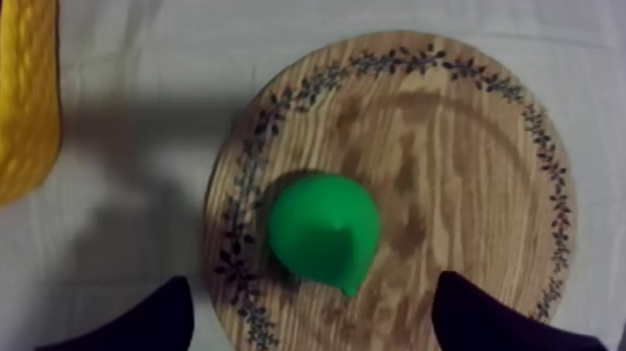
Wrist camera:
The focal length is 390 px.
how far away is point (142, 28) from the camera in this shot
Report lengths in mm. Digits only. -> 272
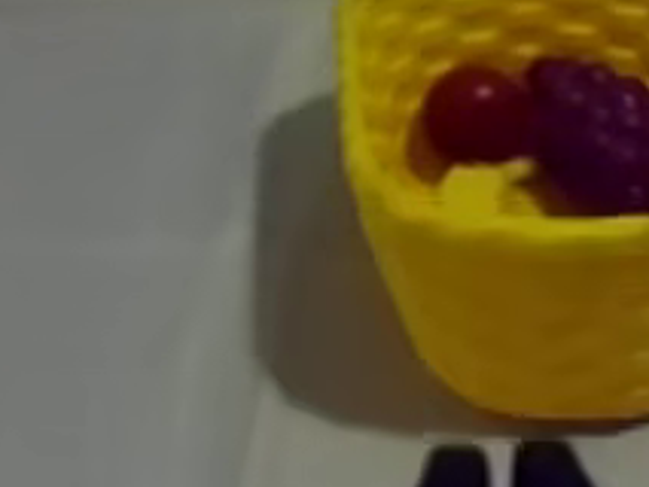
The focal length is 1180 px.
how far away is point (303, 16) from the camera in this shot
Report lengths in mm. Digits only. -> 703
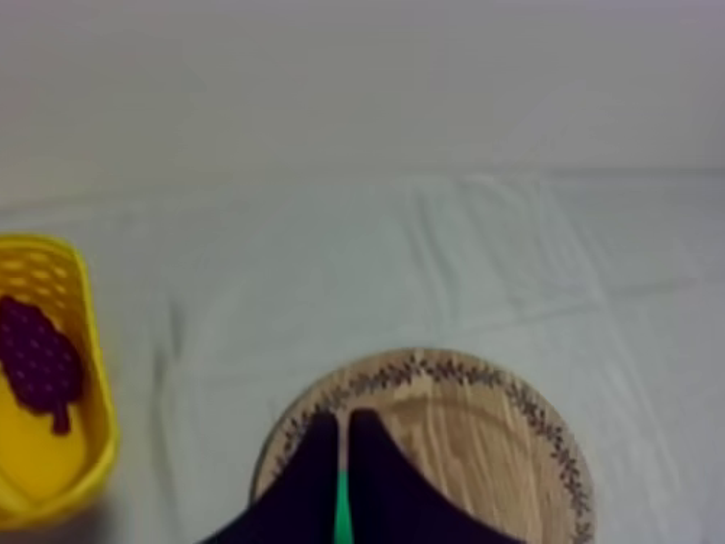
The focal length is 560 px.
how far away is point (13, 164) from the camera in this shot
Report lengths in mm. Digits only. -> 493
